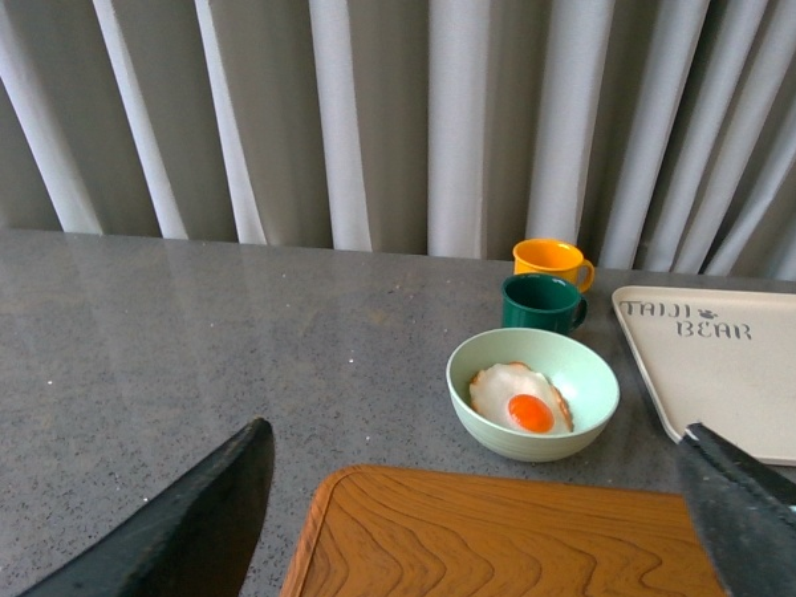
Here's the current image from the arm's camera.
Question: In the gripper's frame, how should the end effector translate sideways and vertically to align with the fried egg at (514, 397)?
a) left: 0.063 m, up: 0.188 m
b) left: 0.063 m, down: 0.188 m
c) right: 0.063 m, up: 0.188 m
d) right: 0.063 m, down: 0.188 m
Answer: d

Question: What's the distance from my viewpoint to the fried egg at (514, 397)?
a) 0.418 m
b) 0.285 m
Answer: a

